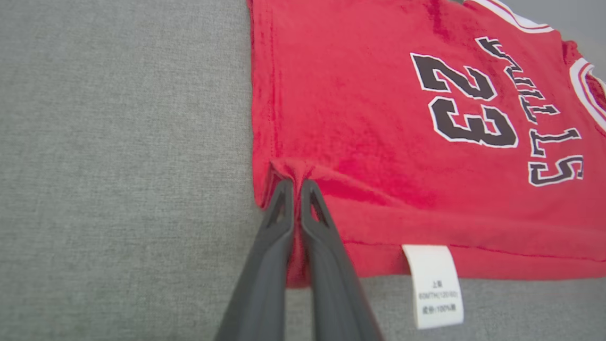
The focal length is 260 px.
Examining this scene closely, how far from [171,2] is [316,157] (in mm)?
179

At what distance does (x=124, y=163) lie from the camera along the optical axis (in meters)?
0.149

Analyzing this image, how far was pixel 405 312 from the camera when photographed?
15.2cm

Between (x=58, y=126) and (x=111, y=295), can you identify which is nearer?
(x=111, y=295)

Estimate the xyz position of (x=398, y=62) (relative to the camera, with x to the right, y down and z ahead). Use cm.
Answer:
(8.5, -9.6, 23.1)

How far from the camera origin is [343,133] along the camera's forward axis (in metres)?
0.186

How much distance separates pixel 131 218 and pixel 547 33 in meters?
0.490

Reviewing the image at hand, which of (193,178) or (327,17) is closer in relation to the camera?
(193,178)

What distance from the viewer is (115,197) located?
0.141m

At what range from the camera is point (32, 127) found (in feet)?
0.482

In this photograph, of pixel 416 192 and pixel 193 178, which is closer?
pixel 193 178

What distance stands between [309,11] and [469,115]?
0.553 ft

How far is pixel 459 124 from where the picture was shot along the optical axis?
0.699 ft

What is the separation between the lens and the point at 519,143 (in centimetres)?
21.9

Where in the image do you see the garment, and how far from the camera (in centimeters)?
(363, 119), 19.5 centimeters

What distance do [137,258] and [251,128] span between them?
0.098 meters

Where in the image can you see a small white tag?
[435,285]

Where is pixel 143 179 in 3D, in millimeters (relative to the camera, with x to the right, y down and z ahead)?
(-91, 5, 148)

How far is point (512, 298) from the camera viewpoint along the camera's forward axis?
0.170m
